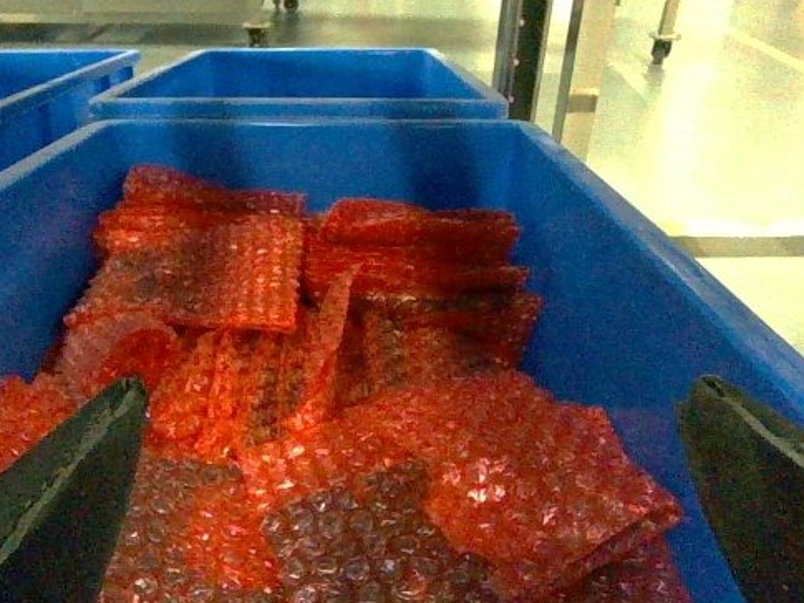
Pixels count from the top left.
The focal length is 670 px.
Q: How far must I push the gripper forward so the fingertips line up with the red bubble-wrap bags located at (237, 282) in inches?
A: 10.1 in
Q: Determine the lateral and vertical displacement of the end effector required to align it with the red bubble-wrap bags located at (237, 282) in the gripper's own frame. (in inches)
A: left by 3.1 in, down by 5.9 in
